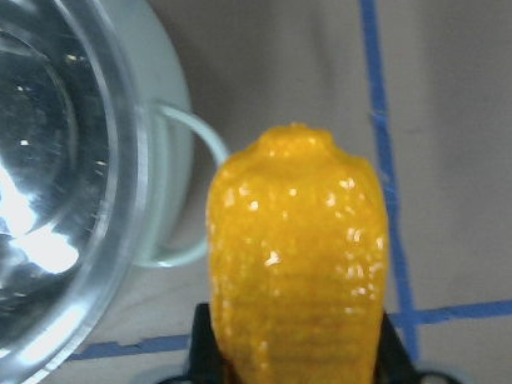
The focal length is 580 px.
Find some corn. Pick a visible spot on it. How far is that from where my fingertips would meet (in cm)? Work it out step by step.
Where the fingertips would meet: at (289, 341), depth ≈ 16.0 cm
Corn: at (297, 220), depth ≈ 13.3 cm
Forward = object depth − fingertip depth = 13.3 − 16.0 = -2.7 cm
Right of the fingertips ≈ 0.0 cm
Down from the fingertips ≈ -3.8 cm
Straight-line distance = √(forward² + right² + down²) = √((-2.7)² + 0.0² + (-3.8)²) = 4.7 cm
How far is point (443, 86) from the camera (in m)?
0.361
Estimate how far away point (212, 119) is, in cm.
37.0
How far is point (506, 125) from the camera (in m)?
0.361
